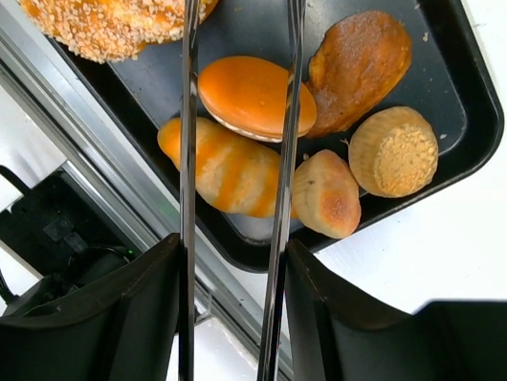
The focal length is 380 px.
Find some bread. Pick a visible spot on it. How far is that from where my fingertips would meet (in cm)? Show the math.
Where the fingertips would meet: pixel (232, 243), depth ≈ 14.9 cm
Bread: pixel (361, 59), depth ≈ 25.0 cm
Forward = object depth - fingertip depth = 25.0 - 14.9 = 10.1 cm
Right of the fingertips ≈ 8.2 cm
Down from the fingertips ≈ -11.1 cm
Straight-line distance = √(forward² + right² + down²) = √(10.1² + 8.2² + (-11.1)²) = 17.1 cm
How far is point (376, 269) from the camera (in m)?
0.35
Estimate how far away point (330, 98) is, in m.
0.27
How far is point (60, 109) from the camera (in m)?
0.32
